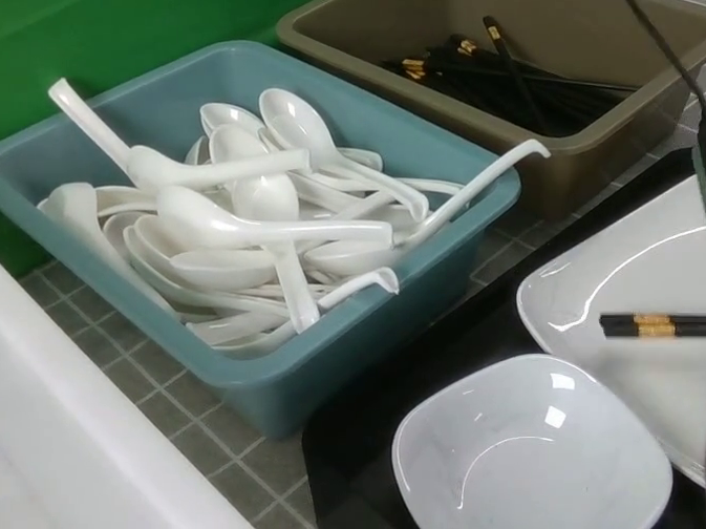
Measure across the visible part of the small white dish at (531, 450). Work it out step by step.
Physical size ≈ 13.4 cm
Edge pixels: (392, 441), (657, 441)
Size in the image = 657 - 392 = 265 px
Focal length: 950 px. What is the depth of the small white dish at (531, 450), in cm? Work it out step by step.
Distance = focal length · physical size / size in the image = 950 · 13.4 / 265 = 48.0 cm
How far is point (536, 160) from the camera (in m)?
0.625
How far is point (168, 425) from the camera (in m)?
0.546
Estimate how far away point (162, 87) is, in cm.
70.0
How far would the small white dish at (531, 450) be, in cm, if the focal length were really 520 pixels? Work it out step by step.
Distance = focal length · physical size / size in the image = 520 · 13.4 / 265 = 26.3 cm
